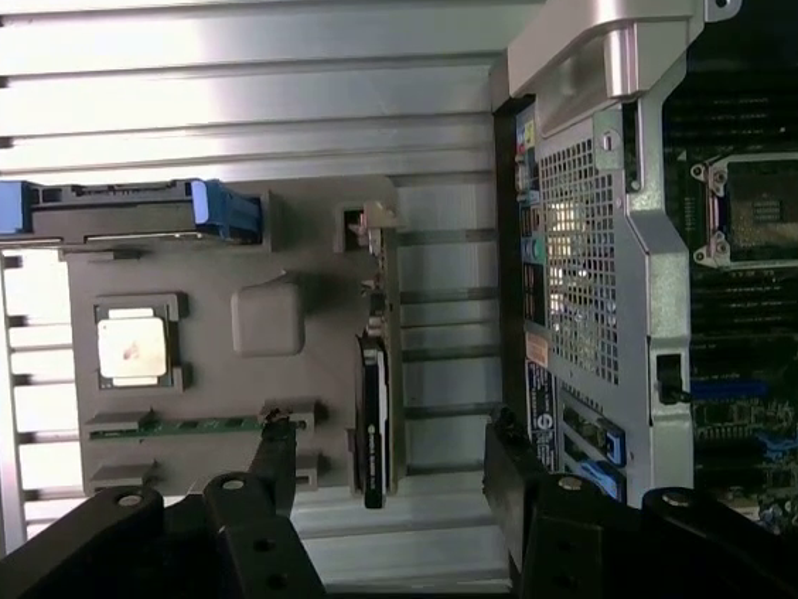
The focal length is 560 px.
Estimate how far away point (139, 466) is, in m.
0.365
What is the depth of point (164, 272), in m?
0.365
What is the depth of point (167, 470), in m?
0.370
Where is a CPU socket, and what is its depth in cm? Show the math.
Pixel: (760, 196)
Endpoints: (754, 155), (758, 267)
Span in the image = sqrt((758 - 754)**2 + (267 - 155)**2) = 112 px
Actual span ~ 7.4 cm
Depth = focal length * actual span / span in the image = 560 * 7.4 / 112 = 37.0 cm
